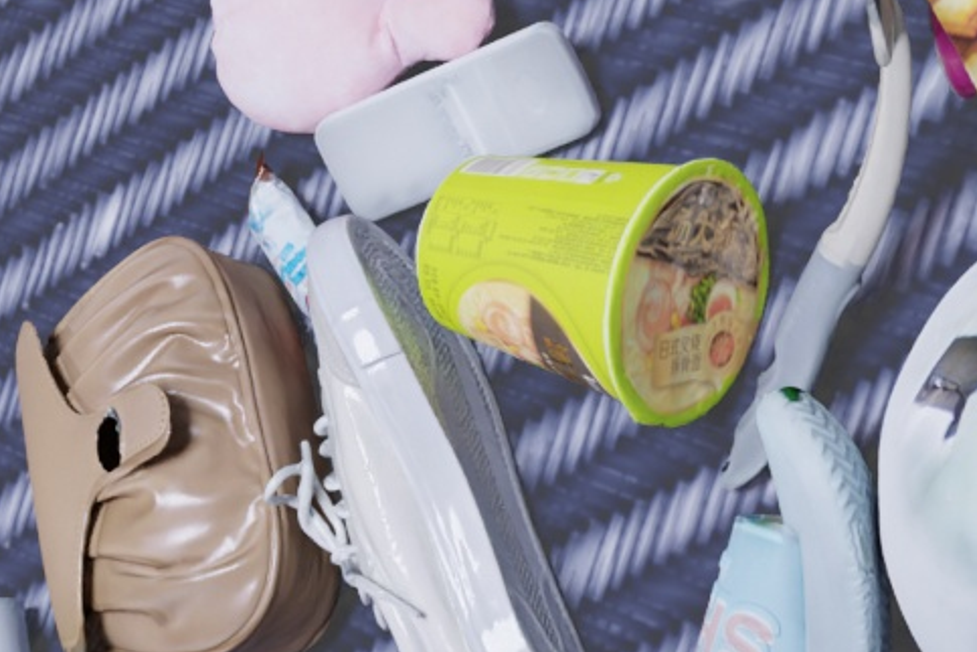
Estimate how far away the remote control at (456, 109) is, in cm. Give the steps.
Edges: (331, 178), (583, 66)
Physical size across the line of sight ≈ 12.8 cm
Apparent size = √((583 - 331)² + (178 - 66)²) = 276 px
Focal length ≈ 1860 px
Depth = focal length · physical size / apparent size = 1860 · 12.8 / 276 = 86.3 cm
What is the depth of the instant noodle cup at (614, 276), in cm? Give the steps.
Edges: (418, 287), (770, 287)
Physical size across the line of sight ≈ 15.0 cm
Apparent size = 770 - 418 = 352 px
Depth = focal length · physical size / apparent size = 1860 · 15.0 / 352 = 79.3 cm
